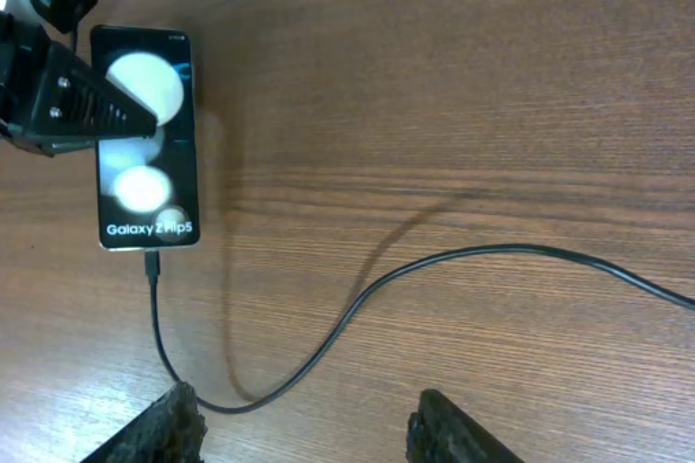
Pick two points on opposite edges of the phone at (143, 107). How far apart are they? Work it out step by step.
Real size ~ 16.9 cm
Endpoints: (140, 28), (150, 249)
Apparent size = sqrt((150 - 140)**2 + (249 - 28)**2) = 221 px
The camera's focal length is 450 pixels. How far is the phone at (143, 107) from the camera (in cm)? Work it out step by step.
Depth = focal length * real size / apparent size = 450 * 16.9 / 221 = 34.4 cm
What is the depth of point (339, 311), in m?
0.307
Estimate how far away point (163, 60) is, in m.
0.338
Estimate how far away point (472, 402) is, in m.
0.267
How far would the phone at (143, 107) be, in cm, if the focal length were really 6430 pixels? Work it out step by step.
Depth = focal length * real size / apparent size = 6430 * 16.9 / 221 = 491.7 cm
